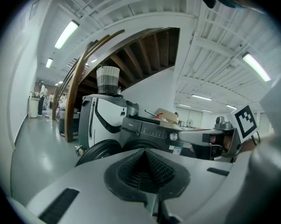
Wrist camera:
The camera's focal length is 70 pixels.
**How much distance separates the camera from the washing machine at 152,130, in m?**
0.580 m

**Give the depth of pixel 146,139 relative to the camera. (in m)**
0.588 m

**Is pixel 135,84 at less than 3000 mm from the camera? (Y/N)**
Y

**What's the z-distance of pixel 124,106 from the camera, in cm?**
113.2 cm

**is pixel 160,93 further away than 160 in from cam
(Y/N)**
N

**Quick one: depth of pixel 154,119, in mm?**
1324 mm

